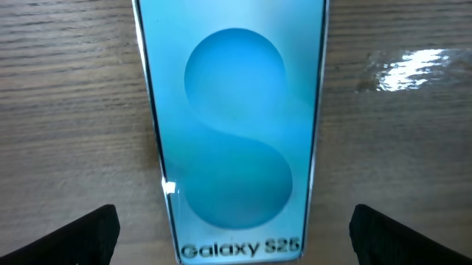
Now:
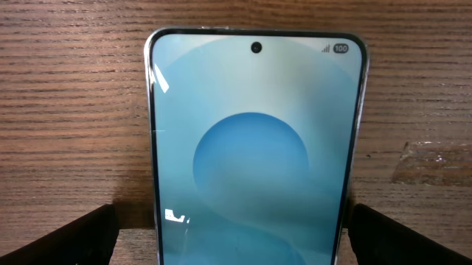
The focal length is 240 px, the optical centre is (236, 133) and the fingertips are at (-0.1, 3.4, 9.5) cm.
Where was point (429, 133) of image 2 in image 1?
[387, 43]
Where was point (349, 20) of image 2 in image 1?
out of view
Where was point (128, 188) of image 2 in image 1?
[127, 116]
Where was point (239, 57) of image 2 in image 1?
out of view
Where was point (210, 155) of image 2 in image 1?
[198, 73]
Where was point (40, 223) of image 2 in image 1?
[48, 157]
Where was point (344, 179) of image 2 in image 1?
[316, 84]
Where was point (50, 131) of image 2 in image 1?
[44, 65]
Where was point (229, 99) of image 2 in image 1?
[210, 17]
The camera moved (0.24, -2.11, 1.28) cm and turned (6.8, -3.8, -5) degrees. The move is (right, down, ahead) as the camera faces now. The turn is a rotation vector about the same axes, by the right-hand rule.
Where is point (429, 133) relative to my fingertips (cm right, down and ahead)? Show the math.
Same point in image 1: (387, 43)
Lens distortion: small
With the camera's turn undone = (387, 43) rotated by (-6.8, 3.8, 5) degrees = (411, 85)
Parallax in y = 85 - 133 = -48 px
Pixels from centre = 85 - 133 = -48 px
Depth = (focal length * move down - pixels from centre * move ahead) / parallax = (240 * (-2.11) - (-48) * 1.28) / (-48) = (-506.4 - (-61.44)) / (-48) = -444.96 / (-48) = 9.3 cm
Right of the camera = (x - centre x) * depth / focal length = (429 - 236) * 9.3 / 240 = 7.5 cm
Down from the camera = (y - centre y) * depth / focal length = (133 - 133) * 9.3 / 240 = 0.0 cm
From the fingertips = (right, down, depth) - fingertips = (7.5, 0.0, 9.3) - (-0.1, 3.4, 9.5) = (7.6, -3.4, -0.2) cm
Between the fingers? no
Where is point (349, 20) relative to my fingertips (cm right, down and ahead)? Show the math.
Same point in image 1: out of view, so can't triangulate
Depth by eye ~ 8.0 cm
Right of the camera = (x - centre x) * depth / focal length = (349 - 236) * 8.0 / 240 = 3.8 cm
Down from the camera = (y - centre y) * depth / focal length = (20 - 133) * 8.0 / 240 = -3.8 cm
From the fingertips = (right, down, depth) - fingertips = (3.8, -3.8, 8.0) - (-0.1, 3.4, 9.5) = (3.9, -7.2, -1.5) cm
Between the fingers? no
